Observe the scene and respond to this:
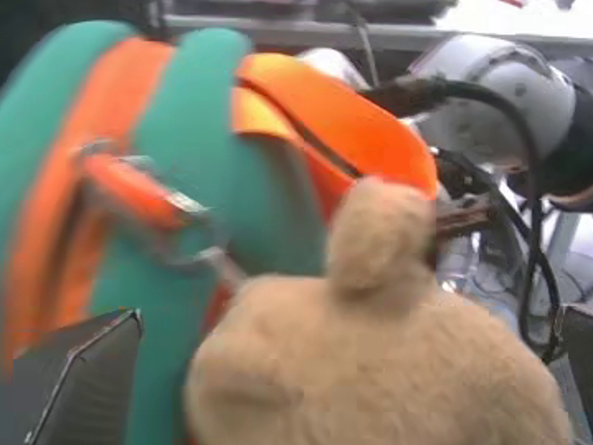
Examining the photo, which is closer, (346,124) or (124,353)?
(124,353)

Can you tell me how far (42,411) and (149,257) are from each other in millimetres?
84

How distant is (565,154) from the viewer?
342 millimetres

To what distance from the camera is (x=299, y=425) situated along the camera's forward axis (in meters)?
0.119

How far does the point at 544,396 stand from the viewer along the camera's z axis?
11.8 cm

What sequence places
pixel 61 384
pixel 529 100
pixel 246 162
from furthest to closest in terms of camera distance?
pixel 529 100, pixel 246 162, pixel 61 384

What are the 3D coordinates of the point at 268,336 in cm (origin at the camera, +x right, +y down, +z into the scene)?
(-0.6, 2.3, 12.7)

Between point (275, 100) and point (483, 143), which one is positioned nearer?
point (275, 100)

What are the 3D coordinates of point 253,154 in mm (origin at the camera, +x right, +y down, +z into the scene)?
(-11, -17, 172)

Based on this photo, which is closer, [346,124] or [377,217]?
[377,217]

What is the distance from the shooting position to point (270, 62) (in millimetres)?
210

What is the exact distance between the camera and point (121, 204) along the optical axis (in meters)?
0.147

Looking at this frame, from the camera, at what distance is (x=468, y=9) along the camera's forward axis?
1097 mm

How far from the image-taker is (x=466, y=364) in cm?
11.9

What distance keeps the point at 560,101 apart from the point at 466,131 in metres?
0.053

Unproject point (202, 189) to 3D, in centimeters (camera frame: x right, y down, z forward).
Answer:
(-2.3, -0.8, 15.8)

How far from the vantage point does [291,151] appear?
18.3cm

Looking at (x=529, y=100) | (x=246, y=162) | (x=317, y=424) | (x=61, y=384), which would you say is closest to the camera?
(x=61, y=384)

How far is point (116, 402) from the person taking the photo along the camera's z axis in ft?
0.285

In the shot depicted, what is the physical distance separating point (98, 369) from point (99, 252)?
72 mm

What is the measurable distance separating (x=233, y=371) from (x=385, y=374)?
29 millimetres

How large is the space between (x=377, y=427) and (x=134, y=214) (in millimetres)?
71

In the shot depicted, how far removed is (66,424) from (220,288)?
0.083 m
